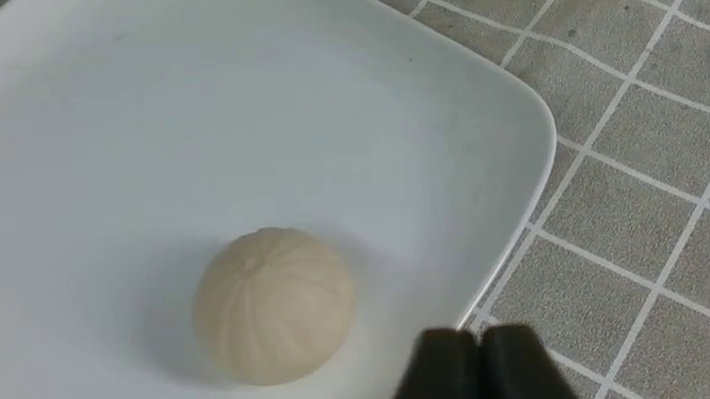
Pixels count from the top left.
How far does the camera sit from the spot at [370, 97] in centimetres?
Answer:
42.5 centimeters
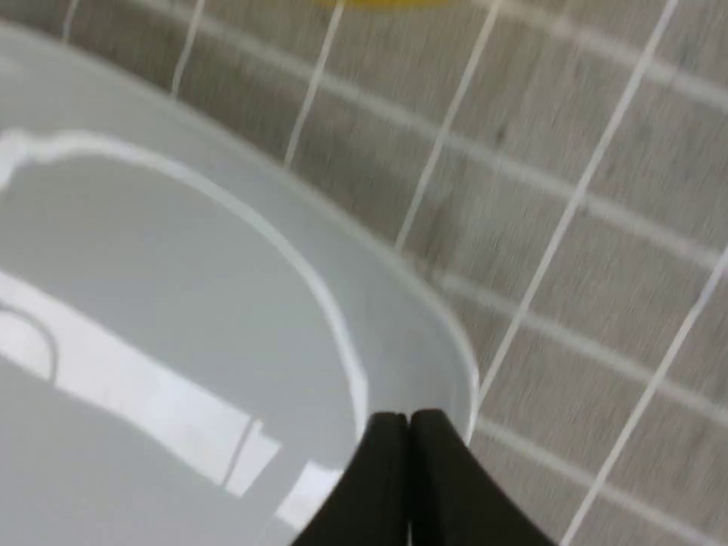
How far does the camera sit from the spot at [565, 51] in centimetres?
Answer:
21.9 centimeters
